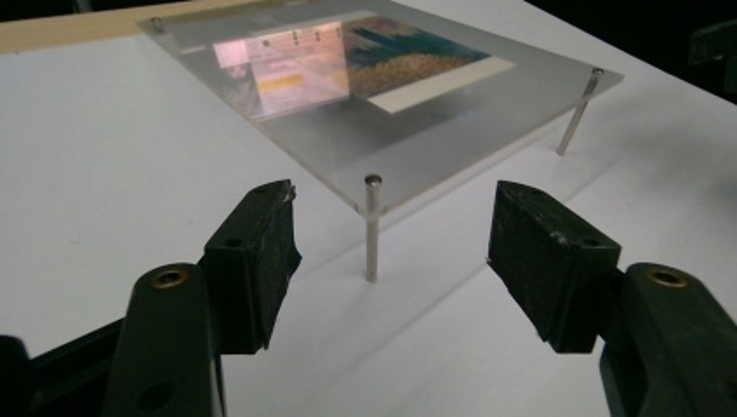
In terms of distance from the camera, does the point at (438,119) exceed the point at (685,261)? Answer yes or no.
no
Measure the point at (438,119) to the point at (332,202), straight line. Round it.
Close to 8 centimetres.
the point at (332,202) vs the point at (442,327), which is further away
I think the point at (332,202).
